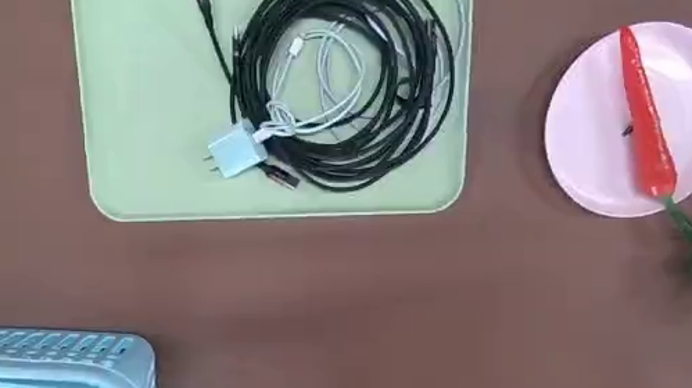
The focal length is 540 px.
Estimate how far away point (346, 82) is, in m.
0.526
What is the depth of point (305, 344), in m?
0.589
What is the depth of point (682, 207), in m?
0.557
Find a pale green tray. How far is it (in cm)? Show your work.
Pixel: (151, 99)
Edges: (78, 77), (469, 77)
Size in the image = 469 - 78 = 391 px
Physical size ≈ 38.3 cm
Distance from the camera = focal length · physical size / size in the image = 540 · 38.3 / 391 = 52.9 cm
